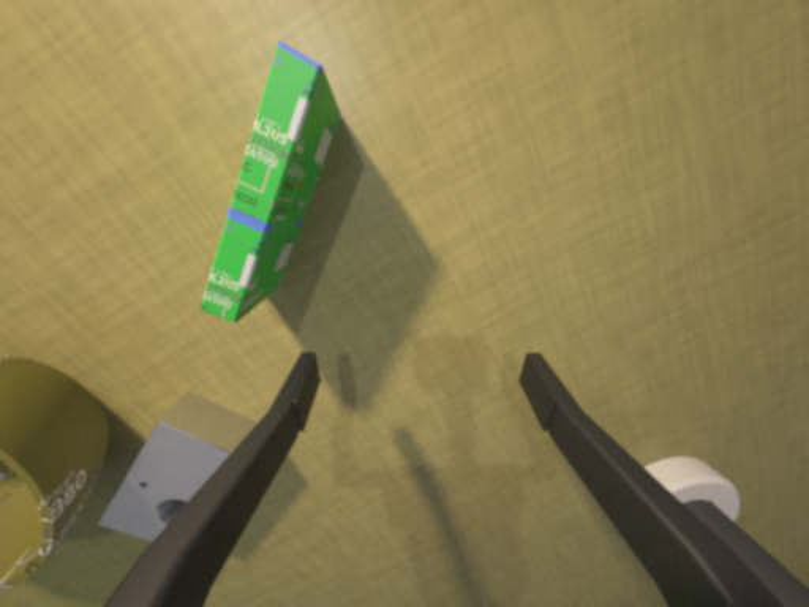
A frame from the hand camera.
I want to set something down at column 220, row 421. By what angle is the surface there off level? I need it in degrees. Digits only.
90
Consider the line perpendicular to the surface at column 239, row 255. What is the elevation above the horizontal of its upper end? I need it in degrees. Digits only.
90
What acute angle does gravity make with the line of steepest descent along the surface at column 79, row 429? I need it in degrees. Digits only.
22
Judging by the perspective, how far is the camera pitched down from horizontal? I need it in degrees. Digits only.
71
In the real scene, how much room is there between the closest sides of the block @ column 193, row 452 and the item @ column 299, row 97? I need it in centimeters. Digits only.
8
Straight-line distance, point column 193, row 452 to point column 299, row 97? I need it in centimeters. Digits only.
18
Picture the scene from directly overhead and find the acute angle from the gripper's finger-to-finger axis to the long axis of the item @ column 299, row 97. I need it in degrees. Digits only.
65
